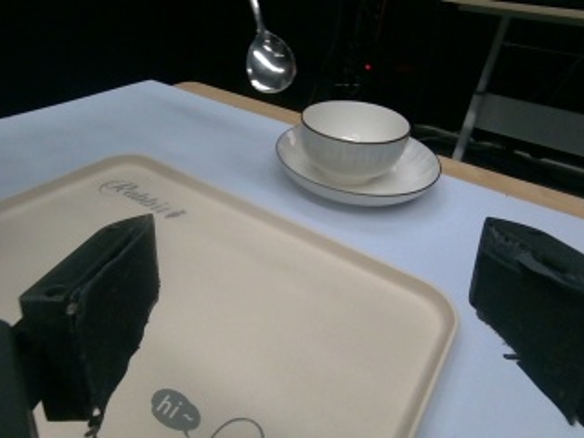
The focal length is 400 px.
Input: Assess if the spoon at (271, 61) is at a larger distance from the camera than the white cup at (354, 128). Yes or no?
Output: no
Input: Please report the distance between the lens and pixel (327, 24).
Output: ~1.372 m
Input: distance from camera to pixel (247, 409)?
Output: ~0.223 m
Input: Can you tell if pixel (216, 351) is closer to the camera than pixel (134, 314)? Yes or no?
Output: no
